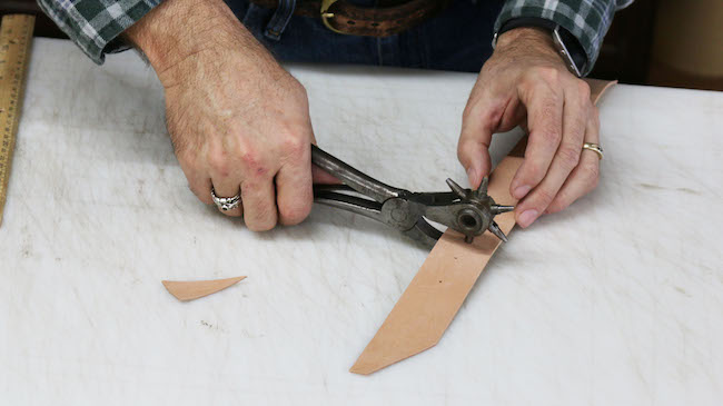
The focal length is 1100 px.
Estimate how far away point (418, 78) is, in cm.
112.2
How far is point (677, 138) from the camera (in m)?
1.054
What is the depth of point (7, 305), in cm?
85.2
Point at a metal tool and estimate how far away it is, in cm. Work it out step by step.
Pixel: (409, 204)
Edges: (314, 186), (503, 233)
Size in pixels = sqrt((503 - 314)^2 + (233 - 186)^2) = 195 px
Physical size ≈ 16.0 cm
Distance from the camera = focal length * physical size / size in pixels = 1100 * 16.0 / 195 = 90.3 cm
